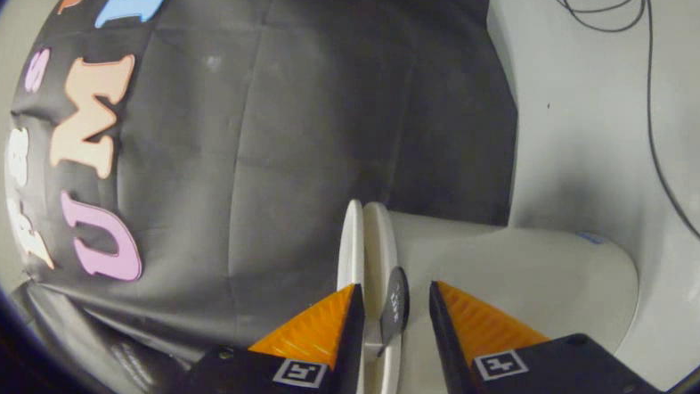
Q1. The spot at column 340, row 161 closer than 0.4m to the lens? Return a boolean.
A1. False

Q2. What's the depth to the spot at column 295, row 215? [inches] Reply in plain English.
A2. The camera is separated from the spot at column 295, row 215 by 21.9in.

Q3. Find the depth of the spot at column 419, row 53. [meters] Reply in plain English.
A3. The camera is separated from the spot at column 419, row 53 by 0.514m.

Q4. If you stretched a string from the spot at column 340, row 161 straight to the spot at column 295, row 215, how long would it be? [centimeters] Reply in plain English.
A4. The distance of the spot at column 340, row 161 from the spot at column 295, row 215 is about 14.9cm.

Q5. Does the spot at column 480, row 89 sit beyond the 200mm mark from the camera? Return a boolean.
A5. True

